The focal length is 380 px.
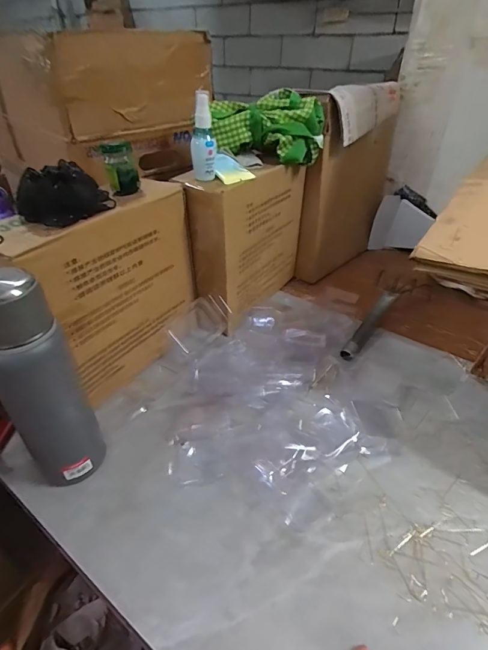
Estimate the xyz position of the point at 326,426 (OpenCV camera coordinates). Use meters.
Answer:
(0.119, 0.146, 0.545)

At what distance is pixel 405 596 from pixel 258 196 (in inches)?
22.69

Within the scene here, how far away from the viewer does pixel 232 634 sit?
1.182ft

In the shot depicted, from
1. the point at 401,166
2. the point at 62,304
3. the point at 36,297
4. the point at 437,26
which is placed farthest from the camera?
the point at 401,166

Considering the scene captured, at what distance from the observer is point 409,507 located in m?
0.456

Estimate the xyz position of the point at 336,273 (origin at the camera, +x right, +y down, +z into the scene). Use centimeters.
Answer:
(23.7, -13.2, 96.4)

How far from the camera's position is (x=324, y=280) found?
3.022 feet

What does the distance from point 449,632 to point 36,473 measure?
49.2cm

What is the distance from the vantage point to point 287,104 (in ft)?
2.218

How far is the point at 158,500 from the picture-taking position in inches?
18.40

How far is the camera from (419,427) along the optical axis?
0.549 m

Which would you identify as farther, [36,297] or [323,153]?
[323,153]

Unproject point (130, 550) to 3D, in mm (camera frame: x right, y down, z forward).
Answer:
(-126, 250, 419)

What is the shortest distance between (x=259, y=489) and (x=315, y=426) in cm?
12.6

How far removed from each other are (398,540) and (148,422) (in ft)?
1.169

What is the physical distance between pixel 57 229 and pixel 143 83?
408 millimetres

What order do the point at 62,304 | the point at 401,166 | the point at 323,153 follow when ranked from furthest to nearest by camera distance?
the point at 401,166, the point at 323,153, the point at 62,304

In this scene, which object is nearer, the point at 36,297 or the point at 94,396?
the point at 36,297

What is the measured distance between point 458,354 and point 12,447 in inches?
29.23

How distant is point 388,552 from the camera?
417mm

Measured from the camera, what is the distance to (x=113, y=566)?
0.406m

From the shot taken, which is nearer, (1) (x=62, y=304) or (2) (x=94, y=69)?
(1) (x=62, y=304)

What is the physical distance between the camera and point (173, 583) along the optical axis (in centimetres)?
39.5
